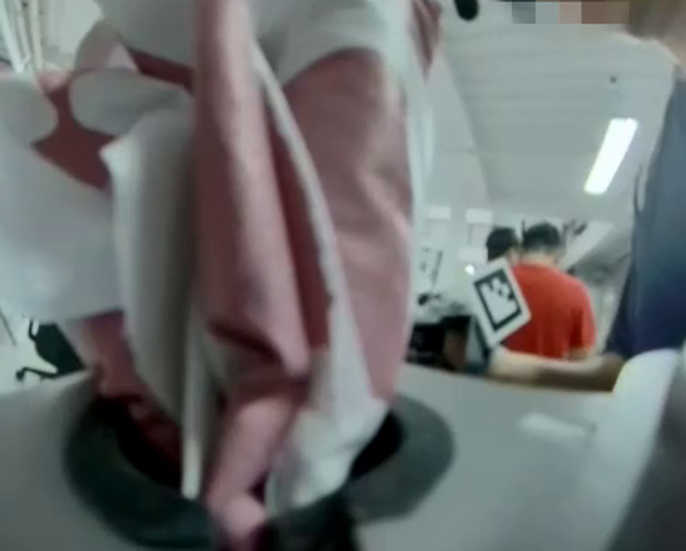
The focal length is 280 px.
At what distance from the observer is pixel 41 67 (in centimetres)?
132.7

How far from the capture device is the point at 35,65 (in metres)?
1.263

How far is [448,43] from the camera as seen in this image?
1.502 metres

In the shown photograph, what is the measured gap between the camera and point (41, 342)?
2.351 feet

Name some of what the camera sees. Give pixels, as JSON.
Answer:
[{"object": "pink-and-white cloth", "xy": [215, 217]}]

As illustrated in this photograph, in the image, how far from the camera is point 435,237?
409.6 cm
